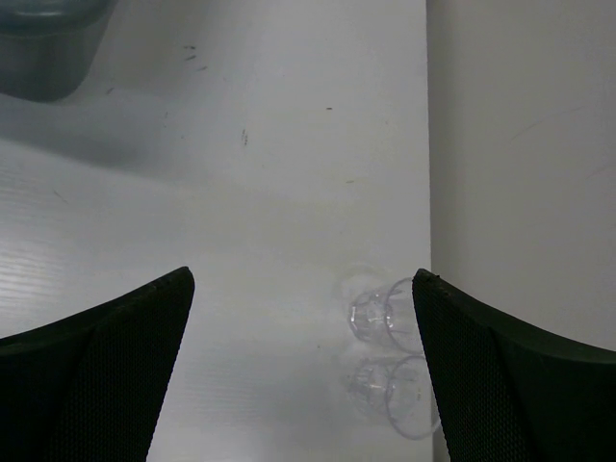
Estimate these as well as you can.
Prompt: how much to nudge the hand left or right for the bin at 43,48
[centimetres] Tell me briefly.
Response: The side-to-side move that centers the gripper on the bin at 43,48 is 15.0 centimetres left.

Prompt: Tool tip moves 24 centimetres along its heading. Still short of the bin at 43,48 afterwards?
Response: No.

